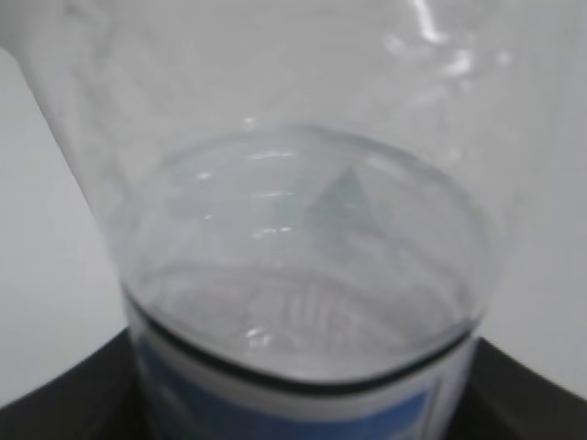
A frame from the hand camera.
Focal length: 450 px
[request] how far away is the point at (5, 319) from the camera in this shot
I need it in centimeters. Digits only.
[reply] 40.2
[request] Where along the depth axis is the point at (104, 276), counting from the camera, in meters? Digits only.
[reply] 0.523
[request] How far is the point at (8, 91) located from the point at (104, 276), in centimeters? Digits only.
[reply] 27.2
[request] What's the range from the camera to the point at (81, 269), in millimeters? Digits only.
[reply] 510
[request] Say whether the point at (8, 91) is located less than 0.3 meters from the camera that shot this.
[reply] No
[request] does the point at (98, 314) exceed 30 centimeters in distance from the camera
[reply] Yes
